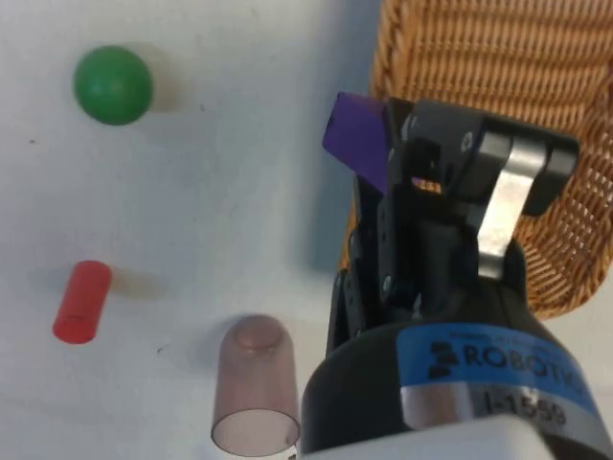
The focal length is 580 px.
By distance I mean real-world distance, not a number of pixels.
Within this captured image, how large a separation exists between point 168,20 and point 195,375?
338mm

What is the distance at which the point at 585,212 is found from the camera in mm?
407

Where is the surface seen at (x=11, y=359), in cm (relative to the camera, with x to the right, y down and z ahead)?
(-26.5, 10.7, 52.4)

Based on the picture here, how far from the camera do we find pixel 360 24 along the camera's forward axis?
1.134 feet

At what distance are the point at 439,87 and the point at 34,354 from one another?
41.0 centimetres

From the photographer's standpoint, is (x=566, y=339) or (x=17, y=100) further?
(x=566, y=339)

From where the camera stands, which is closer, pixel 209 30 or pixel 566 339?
pixel 209 30

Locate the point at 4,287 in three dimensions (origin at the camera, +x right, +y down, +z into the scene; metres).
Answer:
(-0.241, 0.038, 0.466)

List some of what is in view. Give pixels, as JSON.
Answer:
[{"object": "purple triangular block", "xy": [360, 137]}]

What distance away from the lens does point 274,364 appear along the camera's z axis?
0.472 metres

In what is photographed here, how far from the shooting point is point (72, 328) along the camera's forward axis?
41.2cm

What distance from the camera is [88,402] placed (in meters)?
0.574

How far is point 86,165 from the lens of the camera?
1.301ft

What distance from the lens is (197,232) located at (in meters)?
0.441

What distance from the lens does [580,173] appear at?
40.3 centimetres

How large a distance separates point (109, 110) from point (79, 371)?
1.003ft

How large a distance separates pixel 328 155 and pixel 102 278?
197 millimetres

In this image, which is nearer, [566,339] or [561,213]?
[561,213]
